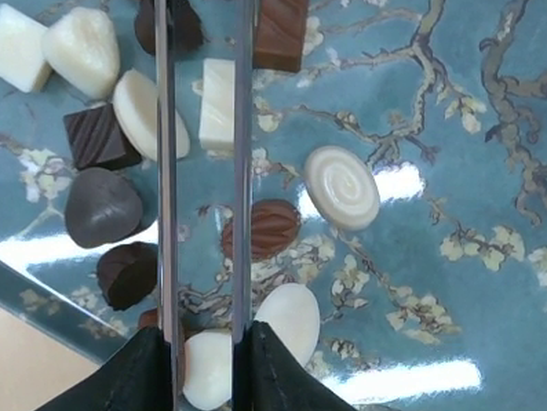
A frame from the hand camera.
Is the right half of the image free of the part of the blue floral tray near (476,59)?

no

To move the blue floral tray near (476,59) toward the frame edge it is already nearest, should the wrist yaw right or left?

left

